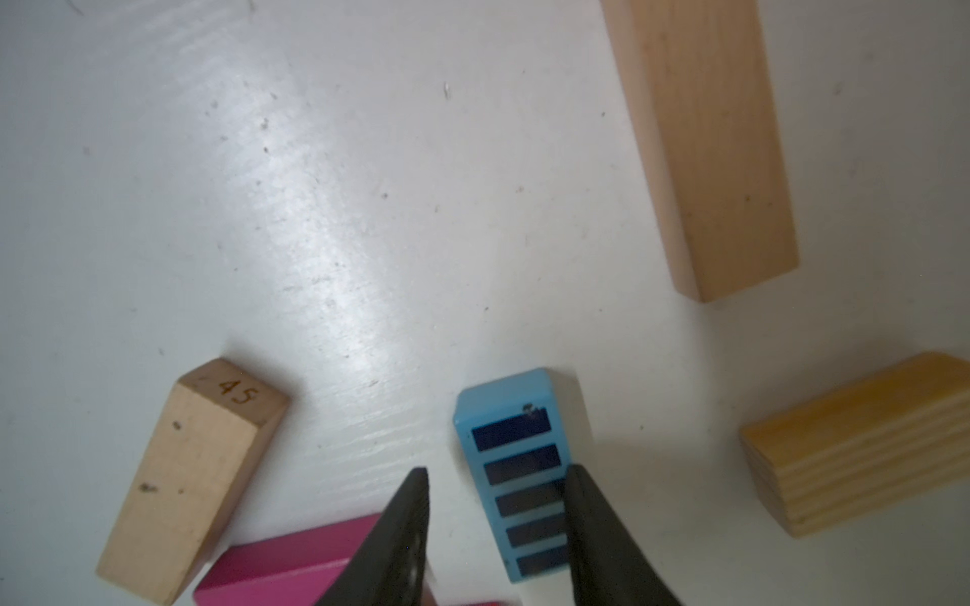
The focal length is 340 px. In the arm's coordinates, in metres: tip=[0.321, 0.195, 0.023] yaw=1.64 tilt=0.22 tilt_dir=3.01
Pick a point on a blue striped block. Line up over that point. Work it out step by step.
Blue striped block: pixel (517, 472)
Where the gripper would land: (491, 488)
Offset right in the image: about 0.007 m
Offset up in the image: about 0.006 m
Image right, in the arm's axes = (cos(yaw), sin(yaw)) = (cos(1.64), sin(1.64)) = (-0.069, 0.998)
Image up, in the arm's axes = (-sin(yaw), cos(yaw)) = (-0.998, -0.069)
Move = offset right * image right + offset up * image up = 0.007 * (-0.069, 0.998) + 0.006 * (-0.998, -0.069) = (-0.006, 0.007) m
Target = tip + move = (0.321, 0.195) + (-0.006, 0.007) = (0.315, 0.202) m
Length of the move = sqrt((-0.006)^2 + 0.007^2) = 0.009 m
Lined up before moving (within 0.02 m)? 0.009 < 0.02, so yes
